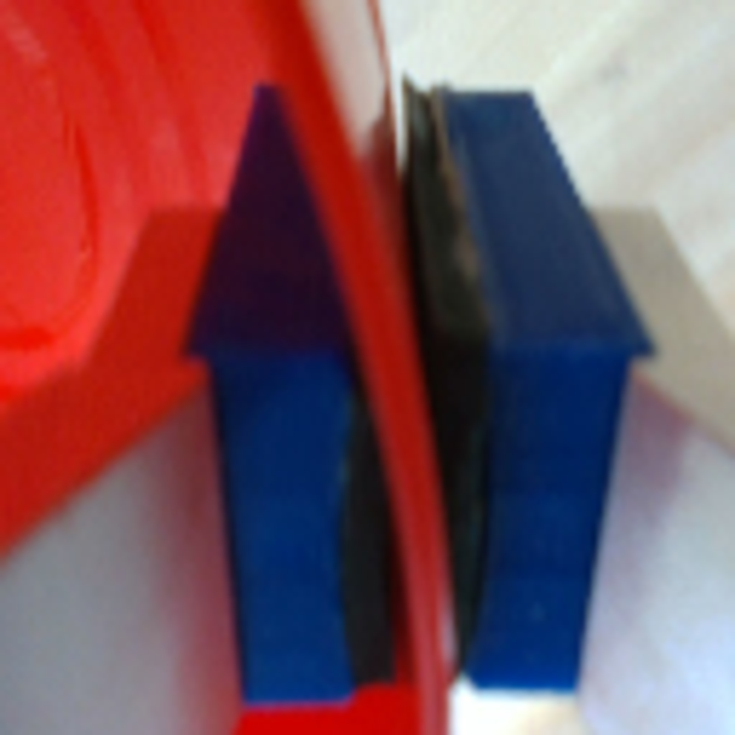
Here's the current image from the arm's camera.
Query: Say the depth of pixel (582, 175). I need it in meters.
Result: approximately 0.20 meters
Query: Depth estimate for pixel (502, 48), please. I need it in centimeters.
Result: approximately 18 centimeters
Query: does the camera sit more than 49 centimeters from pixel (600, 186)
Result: no
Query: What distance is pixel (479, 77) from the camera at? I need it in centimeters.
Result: approximately 19 centimeters
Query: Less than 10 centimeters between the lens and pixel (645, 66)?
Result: no
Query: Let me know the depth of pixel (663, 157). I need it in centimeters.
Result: approximately 20 centimeters
